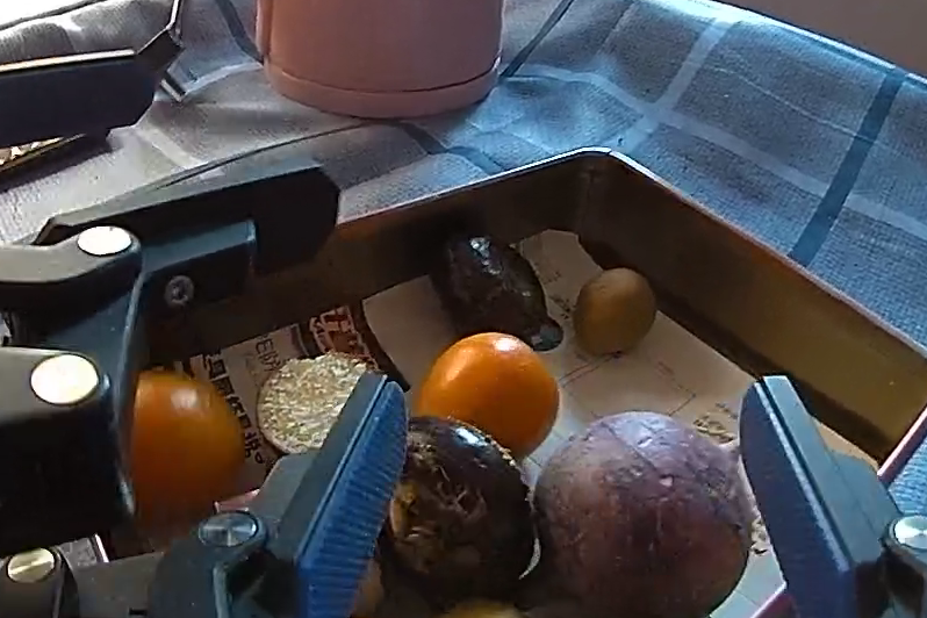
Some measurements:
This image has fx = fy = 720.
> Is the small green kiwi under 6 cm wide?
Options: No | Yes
Yes
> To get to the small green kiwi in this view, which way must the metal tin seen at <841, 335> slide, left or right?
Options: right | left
left
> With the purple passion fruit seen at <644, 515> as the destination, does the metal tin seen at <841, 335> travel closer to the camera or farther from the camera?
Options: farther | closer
closer
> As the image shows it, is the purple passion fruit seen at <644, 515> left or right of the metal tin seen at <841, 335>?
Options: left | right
left
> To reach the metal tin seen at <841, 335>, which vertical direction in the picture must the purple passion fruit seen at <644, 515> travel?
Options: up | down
up
